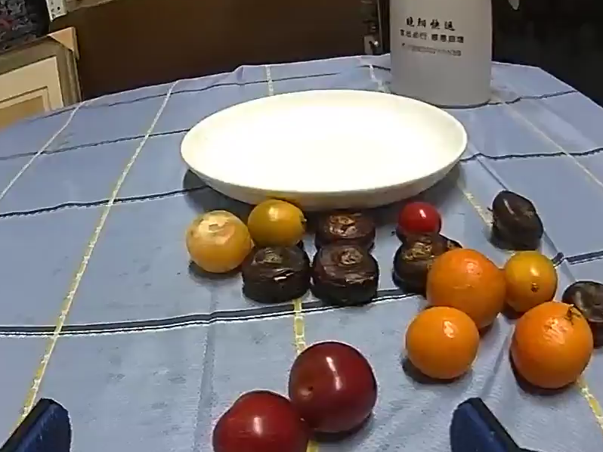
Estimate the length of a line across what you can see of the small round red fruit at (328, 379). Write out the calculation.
True size ~ 4.2 cm
Endpoints: (307, 347), (359, 425)
Apparent size = sqrt((359 - 307)**2 + (425 - 347)**2) = 94 px
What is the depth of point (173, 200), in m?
0.400
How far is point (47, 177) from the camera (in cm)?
48.8
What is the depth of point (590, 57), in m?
1.131
